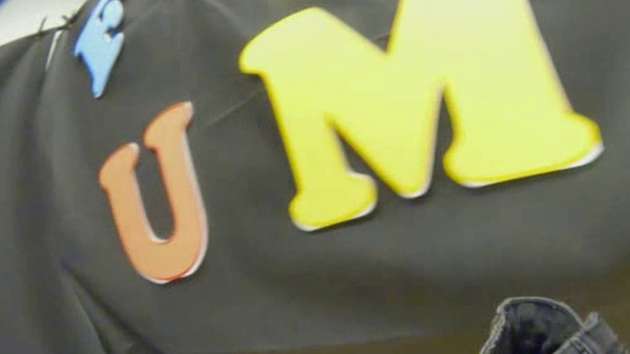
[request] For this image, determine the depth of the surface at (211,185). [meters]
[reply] 0.559 meters
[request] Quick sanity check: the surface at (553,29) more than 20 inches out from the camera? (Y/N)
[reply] N
